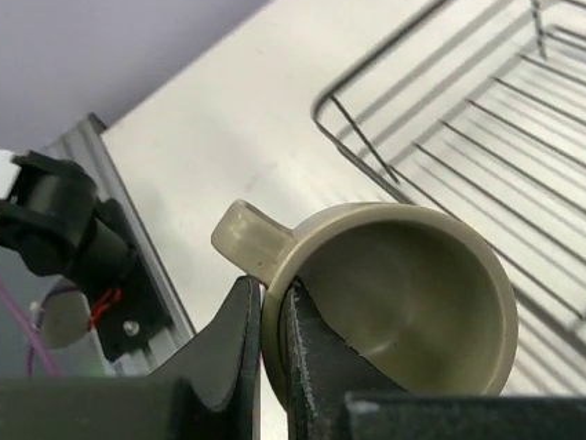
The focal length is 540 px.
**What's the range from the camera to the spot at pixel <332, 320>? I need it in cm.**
approx. 17.9 cm

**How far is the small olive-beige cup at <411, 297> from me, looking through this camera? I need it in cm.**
approx. 17.6 cm

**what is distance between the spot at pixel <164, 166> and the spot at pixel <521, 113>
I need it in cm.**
approx. 38.0 cm

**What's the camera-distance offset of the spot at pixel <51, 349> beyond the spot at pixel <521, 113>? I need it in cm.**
approx. 7.0 cm

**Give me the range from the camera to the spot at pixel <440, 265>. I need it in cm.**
approx. 16.0 cm

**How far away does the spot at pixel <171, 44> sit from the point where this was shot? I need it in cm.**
approx. 73.8 cm

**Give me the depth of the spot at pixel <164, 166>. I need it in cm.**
approx. 62.4 cm

